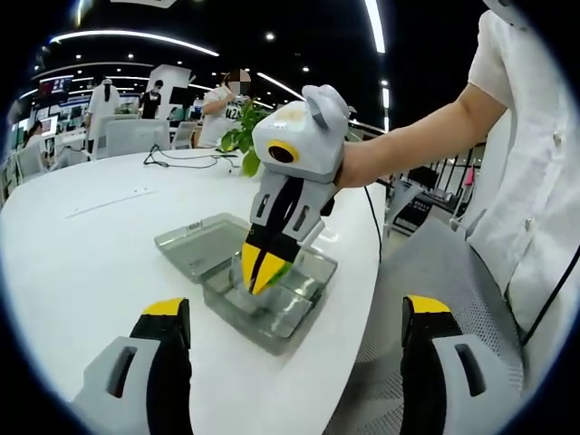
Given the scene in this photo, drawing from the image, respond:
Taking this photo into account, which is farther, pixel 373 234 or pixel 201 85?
pixel 201 85

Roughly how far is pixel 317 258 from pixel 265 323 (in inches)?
4.98

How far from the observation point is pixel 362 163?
7.80 inches

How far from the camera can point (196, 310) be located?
188 mm

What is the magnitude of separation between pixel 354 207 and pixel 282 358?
665mm

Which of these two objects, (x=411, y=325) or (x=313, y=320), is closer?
(x=411, y=325)

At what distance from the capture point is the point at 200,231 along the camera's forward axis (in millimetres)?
299

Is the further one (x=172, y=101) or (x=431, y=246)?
(x=172, y=101)

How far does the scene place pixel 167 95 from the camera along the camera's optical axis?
11.129 feet

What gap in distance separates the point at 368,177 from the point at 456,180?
5115 millimetres

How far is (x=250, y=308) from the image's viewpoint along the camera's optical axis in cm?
21.7

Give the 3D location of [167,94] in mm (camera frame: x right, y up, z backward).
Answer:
(-3300, 3171, -3382)

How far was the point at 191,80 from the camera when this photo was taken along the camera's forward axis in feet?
12.282

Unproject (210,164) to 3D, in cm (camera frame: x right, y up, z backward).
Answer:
(-38.5, 24.1, -80.2)

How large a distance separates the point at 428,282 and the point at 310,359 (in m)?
0.200

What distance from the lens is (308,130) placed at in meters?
0.135

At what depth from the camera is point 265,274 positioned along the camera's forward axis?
0.172 m

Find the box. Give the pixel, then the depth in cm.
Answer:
[276, 322], 20.8 cm
